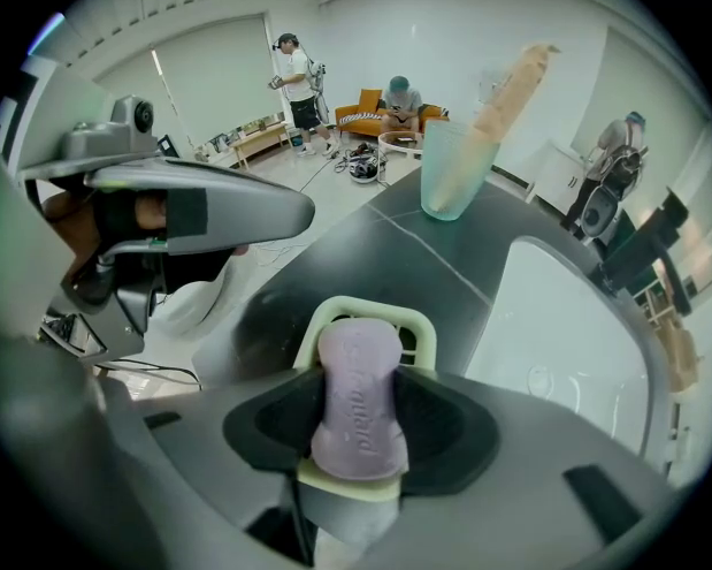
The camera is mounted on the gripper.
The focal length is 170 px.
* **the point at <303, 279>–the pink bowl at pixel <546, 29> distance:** Not visible
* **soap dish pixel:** <419, 332>
